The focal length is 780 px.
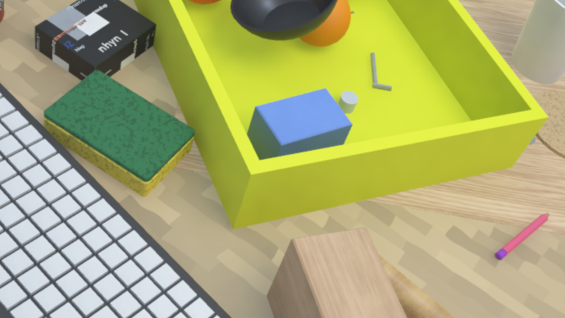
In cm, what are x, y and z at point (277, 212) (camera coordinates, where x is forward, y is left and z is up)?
(65.5, 0.4, -4.5)

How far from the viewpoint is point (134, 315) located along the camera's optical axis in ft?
1.85

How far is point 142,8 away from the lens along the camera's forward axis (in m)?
0.78

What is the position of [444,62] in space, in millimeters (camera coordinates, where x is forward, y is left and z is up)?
(821, -170, 102)

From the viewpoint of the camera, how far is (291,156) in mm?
613

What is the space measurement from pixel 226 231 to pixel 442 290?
189mm

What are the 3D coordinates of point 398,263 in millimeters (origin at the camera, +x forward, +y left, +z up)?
(666, -99, -89)

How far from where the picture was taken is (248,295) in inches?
24.08

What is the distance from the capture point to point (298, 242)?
0.55 meters

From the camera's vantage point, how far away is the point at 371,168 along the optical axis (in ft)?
2.16

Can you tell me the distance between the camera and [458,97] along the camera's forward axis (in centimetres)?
80.9

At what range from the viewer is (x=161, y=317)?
56.4 centimetres

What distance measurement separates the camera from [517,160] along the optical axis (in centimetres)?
76.4

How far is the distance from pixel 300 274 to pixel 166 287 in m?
0.11

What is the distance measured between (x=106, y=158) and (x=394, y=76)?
32.7 centimetres

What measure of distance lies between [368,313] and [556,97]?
44.1 centimetres

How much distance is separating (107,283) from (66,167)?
11.2 cm
